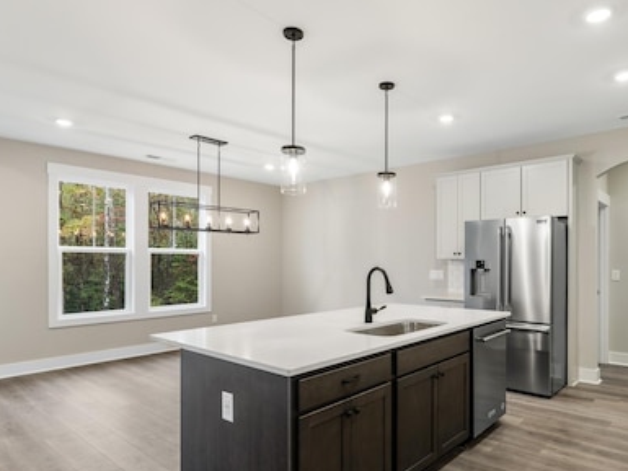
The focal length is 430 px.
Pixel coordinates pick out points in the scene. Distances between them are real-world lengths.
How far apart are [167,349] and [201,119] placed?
3720mm

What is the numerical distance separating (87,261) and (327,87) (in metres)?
4.21

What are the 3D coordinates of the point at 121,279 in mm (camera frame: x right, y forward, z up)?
(-2544, 6305, -622)

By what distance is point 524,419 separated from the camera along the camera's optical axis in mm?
3384

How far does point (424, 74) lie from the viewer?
10.4 feet

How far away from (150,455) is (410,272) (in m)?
3.92

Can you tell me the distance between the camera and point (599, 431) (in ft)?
9.97

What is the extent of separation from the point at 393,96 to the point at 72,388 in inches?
172

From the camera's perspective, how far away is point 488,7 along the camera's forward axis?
2.29 m

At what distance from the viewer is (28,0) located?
2595mm

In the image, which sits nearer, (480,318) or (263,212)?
(480,318)

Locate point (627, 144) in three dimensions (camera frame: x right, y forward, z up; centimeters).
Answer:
(319, 403, 93)

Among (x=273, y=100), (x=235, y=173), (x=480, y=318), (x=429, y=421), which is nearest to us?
(x=429, y=421)

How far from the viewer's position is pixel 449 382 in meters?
2.72

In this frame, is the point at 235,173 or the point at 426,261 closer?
the point at 426,261

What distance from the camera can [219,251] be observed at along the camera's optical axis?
717 centimetres

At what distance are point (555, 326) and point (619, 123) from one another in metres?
2.12

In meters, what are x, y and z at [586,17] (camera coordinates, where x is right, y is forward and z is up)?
(1.54, 2.29, 1.23)

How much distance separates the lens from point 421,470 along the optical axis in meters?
2.47

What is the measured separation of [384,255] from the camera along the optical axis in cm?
638

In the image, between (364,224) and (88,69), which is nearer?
(88,69)

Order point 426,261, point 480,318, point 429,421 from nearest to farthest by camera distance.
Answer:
point 429,421, point 480,318, point 426,261

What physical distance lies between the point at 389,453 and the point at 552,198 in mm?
3260
